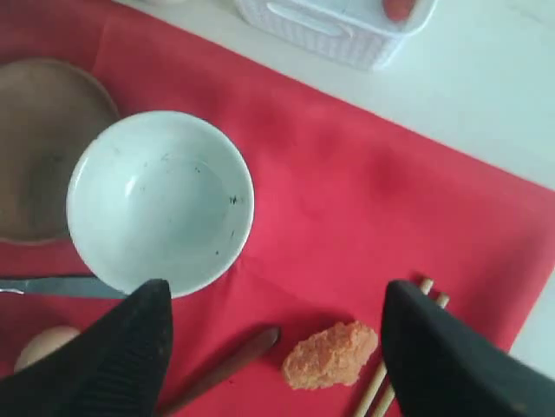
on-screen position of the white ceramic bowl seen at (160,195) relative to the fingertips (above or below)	above
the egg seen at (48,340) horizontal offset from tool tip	163 mm left
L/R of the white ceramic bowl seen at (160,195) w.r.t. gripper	left
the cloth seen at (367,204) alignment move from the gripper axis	70 mm right, 48 mm down
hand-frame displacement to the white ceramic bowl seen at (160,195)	89 mm left, 46 mm down, 214 mm forward
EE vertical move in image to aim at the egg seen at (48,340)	down
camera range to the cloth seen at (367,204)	322 mm
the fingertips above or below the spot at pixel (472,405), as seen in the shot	above
